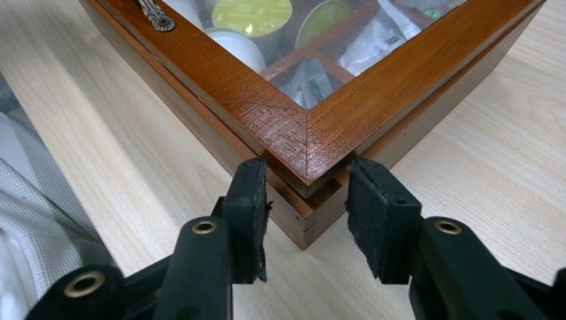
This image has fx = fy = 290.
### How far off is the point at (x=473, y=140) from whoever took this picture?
7.1 in

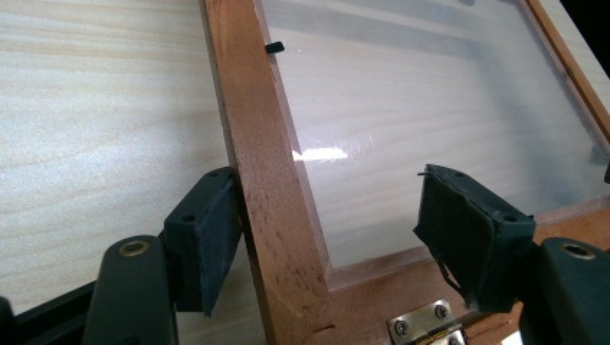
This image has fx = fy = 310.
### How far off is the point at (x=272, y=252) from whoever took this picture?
2.9 in

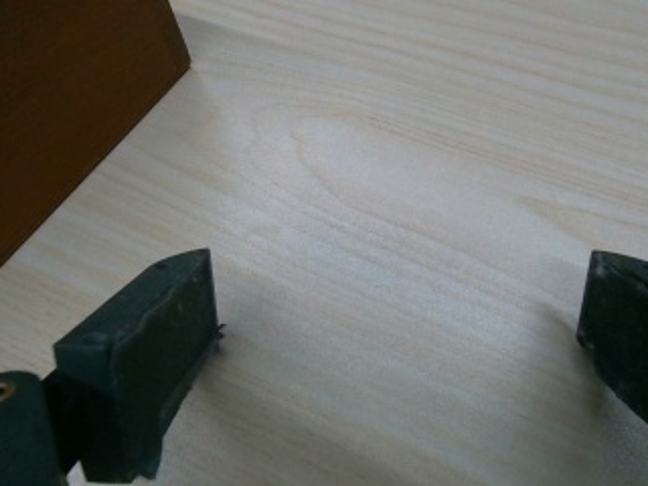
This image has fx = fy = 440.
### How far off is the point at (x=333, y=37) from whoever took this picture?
6.0 in

